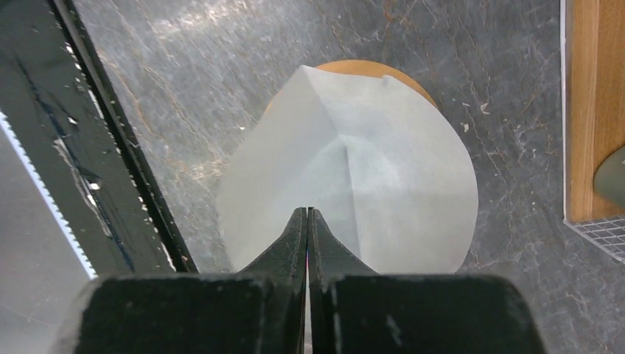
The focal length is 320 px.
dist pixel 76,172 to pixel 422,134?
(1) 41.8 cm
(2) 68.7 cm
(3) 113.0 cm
(1) 41.8 cm

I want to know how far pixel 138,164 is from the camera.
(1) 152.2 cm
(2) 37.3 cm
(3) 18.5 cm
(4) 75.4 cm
(2) 37.3 cm

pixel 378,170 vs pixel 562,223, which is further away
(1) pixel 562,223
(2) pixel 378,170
(1) pixel 562,223

